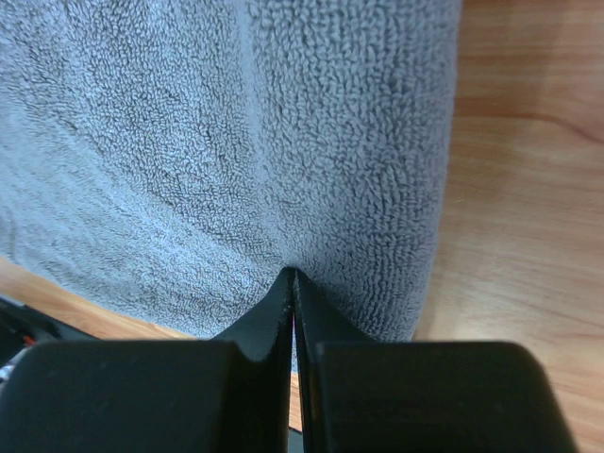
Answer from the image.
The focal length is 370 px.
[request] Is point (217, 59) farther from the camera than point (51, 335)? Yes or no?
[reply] No.
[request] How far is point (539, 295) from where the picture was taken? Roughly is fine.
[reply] It's about 11 centimetres away.
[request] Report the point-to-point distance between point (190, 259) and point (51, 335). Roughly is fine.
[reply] Somewhere around 34 centimetres.
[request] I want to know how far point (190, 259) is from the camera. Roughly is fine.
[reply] Looks like 17 centimetres.
